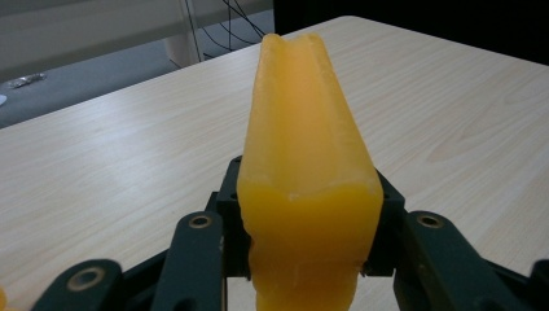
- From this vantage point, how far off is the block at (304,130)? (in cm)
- It's 7.7 centimeters away.
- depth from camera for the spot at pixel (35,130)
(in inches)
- Estimated at 12.9 inches.
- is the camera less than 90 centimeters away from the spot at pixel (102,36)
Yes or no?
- no
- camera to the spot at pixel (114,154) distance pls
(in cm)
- Roughly 28.5 centimeters.
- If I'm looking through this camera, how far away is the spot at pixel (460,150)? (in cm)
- It's roughly 26.9 centimeters from the lens.
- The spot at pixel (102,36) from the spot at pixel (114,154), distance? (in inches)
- ~54.8 inches
